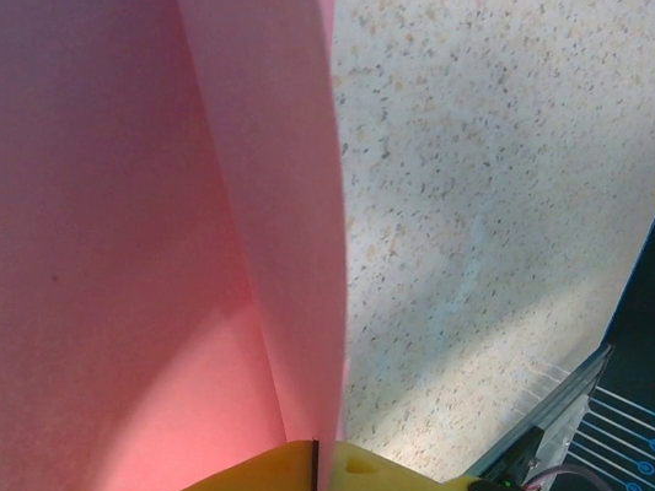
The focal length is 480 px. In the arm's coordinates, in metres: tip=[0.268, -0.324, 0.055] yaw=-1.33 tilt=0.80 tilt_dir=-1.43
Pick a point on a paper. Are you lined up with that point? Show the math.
Paper: pixel (102, 242)
Where the gripper would land if it went straight down: (194, 365)
Error right in the picture ≈ -0.014 m
Error up in the picture ≈ 0.039 m
Picture right, in the arm's axes = (cos(yaw), sin(yaw)) = (cos(-1.33), sin(-1.33)) = (0.238, -0.971)
Picture up, in the arm's axes = (-sin(yaw), cos(yaw)) = (0.971, 0.238)
Move = error right * picture right + error up * picture up = -0.014 * (0.238, -0.971) + 0.039 * (0.971, 0.238) = (0.035, 0.023) m
New position = tip + move = (0.268, -0.324) + (0.035, 0.023) = (0.303, -0.301) m
Length of the move = sqrt(0.035^2 + 0.023^2) = 0.042 m
Lined up (within 0.02 m)? 0.042 >= 0.02, so no
